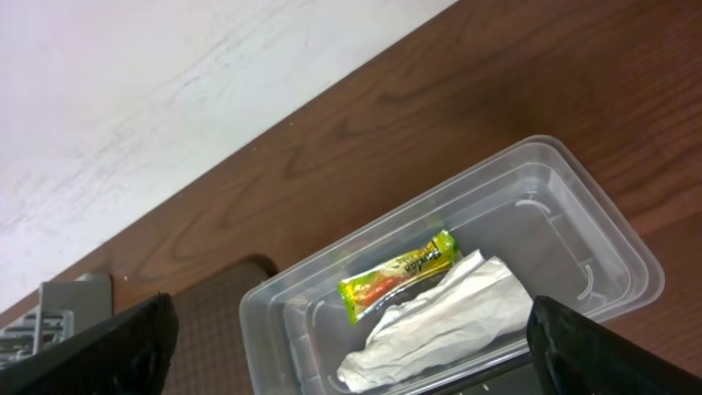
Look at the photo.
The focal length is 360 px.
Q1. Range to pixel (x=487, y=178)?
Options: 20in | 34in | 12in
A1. 12in

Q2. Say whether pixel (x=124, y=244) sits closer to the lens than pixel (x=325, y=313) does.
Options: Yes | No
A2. No

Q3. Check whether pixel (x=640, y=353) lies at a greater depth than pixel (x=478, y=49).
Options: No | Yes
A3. No

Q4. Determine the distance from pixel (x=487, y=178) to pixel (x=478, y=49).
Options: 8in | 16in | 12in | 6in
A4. 8in

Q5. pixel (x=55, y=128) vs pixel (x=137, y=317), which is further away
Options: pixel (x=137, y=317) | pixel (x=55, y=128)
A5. pixel (x=55, y=128)

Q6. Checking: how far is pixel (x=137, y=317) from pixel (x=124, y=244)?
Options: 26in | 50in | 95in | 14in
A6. 26in

